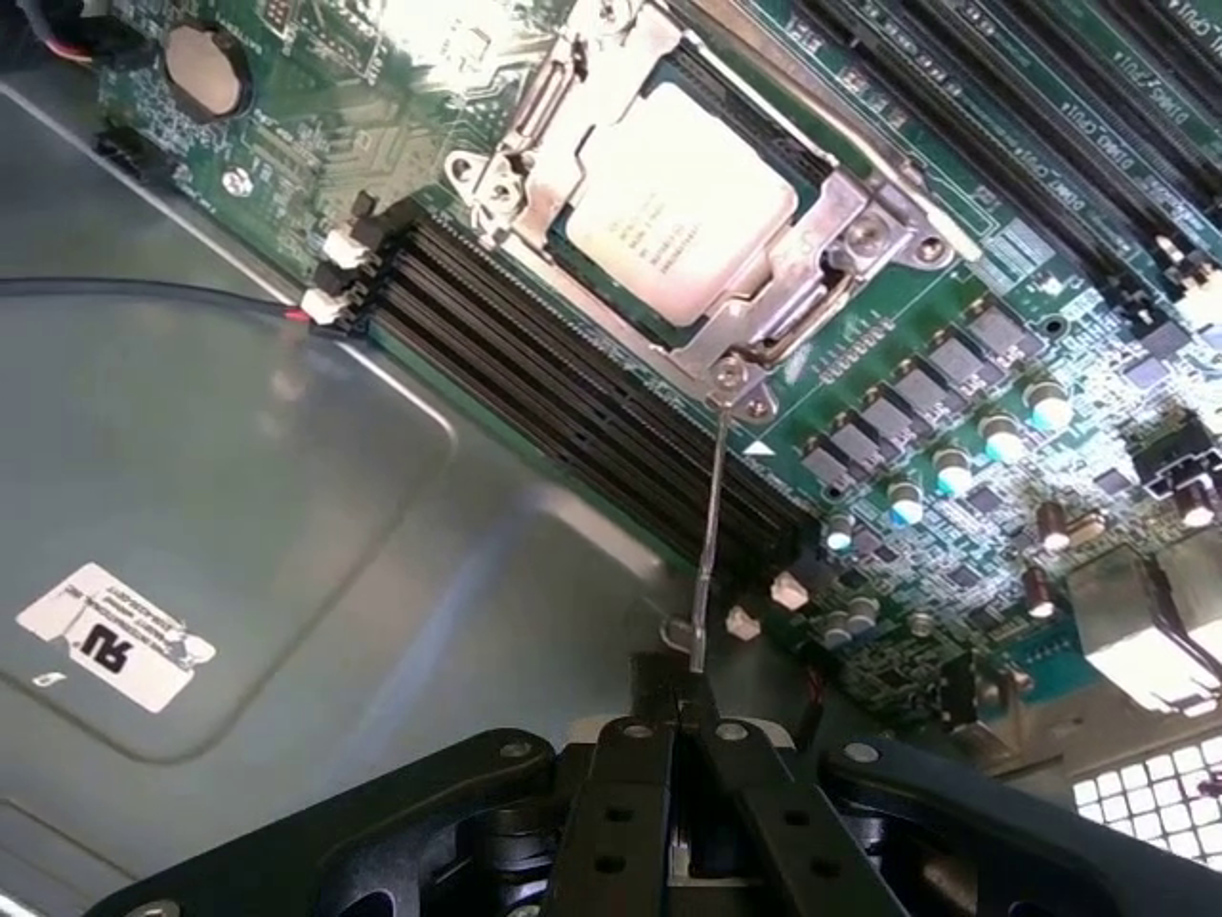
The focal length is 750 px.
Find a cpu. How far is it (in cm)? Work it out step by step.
Position in the image: (678, 201)
Endpoints: (594, 135), (741, 266)
Apparent size = sqrt((741 - 594)^2 + (266 - 135)^2) = 197 px
Physical size: about 4.3 cm
Depth = focal length * physical size / apparent size = 750 * 4.3 / 197 = 16.4 cm
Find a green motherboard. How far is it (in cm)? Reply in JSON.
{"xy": [955, 268], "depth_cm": 16.3}
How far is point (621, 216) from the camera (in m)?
0.171
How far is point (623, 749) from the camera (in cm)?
10.3
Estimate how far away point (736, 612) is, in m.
0.221
